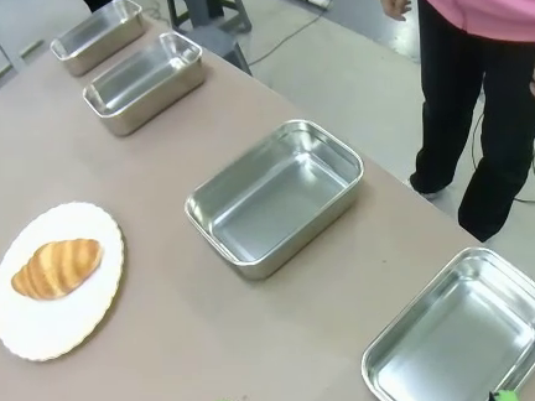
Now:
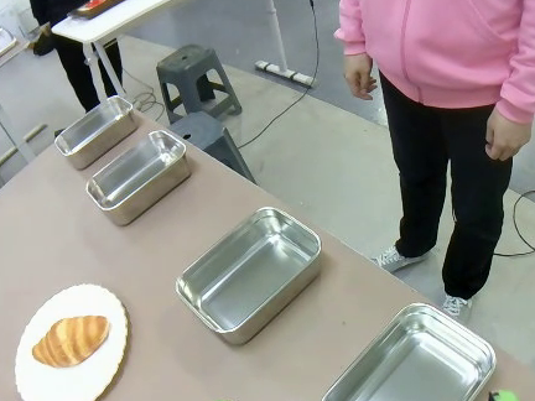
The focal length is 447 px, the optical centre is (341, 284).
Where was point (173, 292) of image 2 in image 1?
[182, 213]
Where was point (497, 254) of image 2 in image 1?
[515, 199]
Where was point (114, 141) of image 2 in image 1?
[118, 46]
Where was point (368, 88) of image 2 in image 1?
[402, 9]
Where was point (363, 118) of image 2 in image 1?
[381, 45]
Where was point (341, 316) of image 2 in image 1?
[380, 253]
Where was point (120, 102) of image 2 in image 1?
[127, 4]
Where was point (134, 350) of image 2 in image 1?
[131, 281]
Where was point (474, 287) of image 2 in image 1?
[491, 231]
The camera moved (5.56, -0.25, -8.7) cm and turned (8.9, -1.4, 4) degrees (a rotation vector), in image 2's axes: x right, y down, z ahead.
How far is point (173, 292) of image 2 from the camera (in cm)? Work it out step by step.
Match in image 1: (182, 213)
Lens distortion: too large to triangulate
Depth ~ 63.0 cm
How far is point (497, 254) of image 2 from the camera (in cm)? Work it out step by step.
Match in image 1: (515, 199)
Lens distortion: too large to triangulate
Depth ~ 166.8 cm
